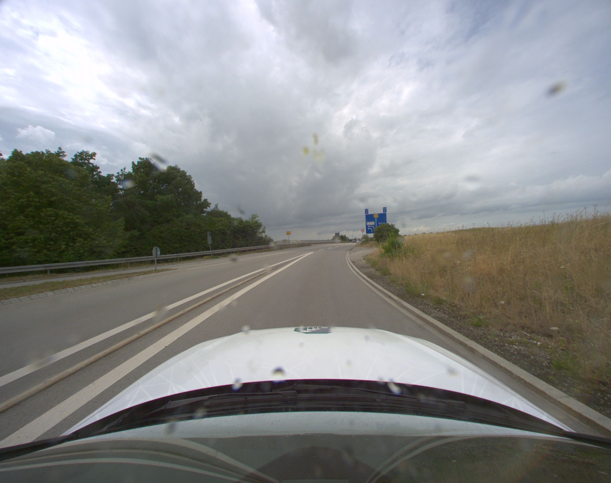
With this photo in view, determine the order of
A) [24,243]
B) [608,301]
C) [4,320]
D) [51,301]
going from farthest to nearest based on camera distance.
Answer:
[24,243]
[51,301]
[4,320]
[608,301]

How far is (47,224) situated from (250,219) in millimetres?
24083

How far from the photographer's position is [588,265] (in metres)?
4.22

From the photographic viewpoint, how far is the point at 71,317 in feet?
16.5

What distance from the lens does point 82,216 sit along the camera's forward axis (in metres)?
18.2

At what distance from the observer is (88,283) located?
8.60 meters

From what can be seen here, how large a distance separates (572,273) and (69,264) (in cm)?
2190

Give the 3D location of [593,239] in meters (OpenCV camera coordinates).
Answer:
(6.20, -0.02, 4.99)

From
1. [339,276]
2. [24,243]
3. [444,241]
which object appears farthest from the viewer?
[24,243]

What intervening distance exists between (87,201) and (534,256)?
83.4 ft

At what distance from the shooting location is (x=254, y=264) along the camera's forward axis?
15.8 metres

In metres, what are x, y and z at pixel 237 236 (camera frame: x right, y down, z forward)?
(-10.75, -0.50, 33.77)

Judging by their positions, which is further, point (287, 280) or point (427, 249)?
point (427, 249)

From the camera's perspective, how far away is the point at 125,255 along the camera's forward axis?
77.0ft

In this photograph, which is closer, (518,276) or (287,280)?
(518,276)

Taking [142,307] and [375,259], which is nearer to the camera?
[142,307]

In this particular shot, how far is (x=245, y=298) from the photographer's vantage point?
632cm

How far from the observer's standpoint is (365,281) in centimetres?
850

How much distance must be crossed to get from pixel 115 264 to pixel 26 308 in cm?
1233

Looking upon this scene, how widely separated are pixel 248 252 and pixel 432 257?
2497 cm

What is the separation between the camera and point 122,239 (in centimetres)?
1906

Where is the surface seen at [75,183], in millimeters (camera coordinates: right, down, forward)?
(-19258, -4601, 18786)

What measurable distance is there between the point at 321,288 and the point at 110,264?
16.5 m
